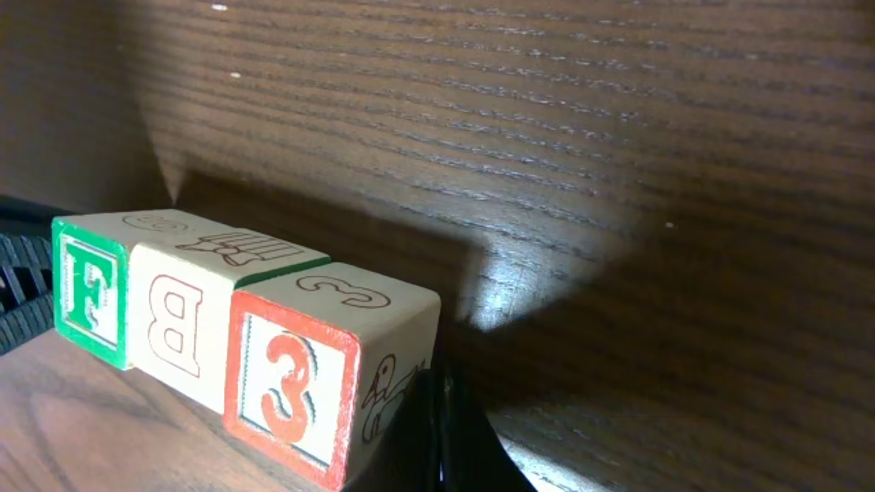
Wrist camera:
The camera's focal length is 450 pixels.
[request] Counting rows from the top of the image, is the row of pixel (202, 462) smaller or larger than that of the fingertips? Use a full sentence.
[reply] The row number is larger for pixel (202, 462).
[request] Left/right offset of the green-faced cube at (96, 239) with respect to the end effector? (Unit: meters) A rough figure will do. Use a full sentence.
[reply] The off-center distance of the green-faced cube at (96, 239) from the gripper centerline is 0.07m left.
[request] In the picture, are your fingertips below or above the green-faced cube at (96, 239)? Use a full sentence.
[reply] The fingertips appear below the green-faced cube at (96, 239) in the picture.
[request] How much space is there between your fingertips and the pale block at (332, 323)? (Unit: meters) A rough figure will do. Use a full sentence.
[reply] Measured at the fingertips, my distance to the pale block at (332, 323) is 0.04m.
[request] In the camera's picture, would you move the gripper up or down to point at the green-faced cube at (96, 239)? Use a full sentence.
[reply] From the wrist cam's viewpoint, getting the tool on the green-faced cube at (96, 239) means going up.
